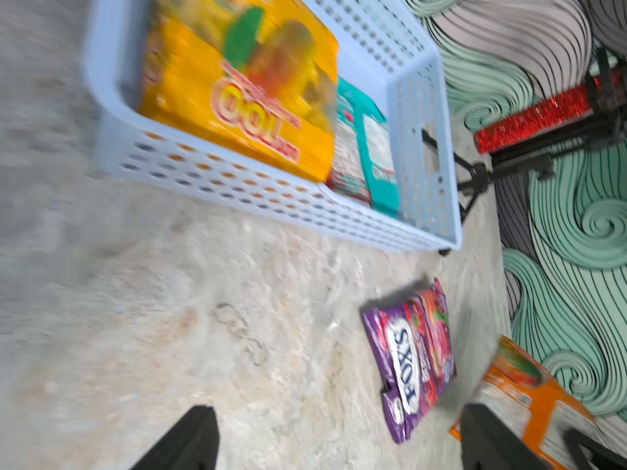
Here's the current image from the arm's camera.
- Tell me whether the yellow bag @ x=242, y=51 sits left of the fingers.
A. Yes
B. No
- A.
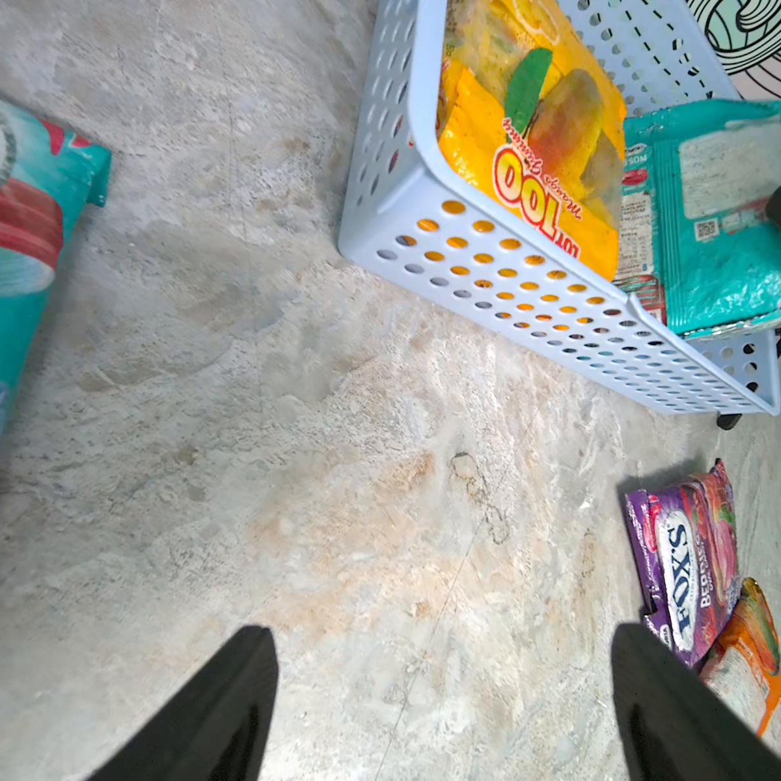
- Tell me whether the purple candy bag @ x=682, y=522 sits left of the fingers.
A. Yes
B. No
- B.
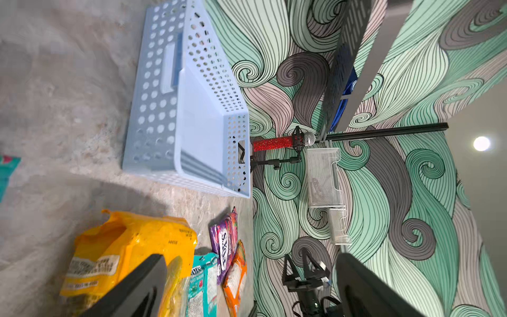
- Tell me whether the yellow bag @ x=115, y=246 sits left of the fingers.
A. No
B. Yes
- B.
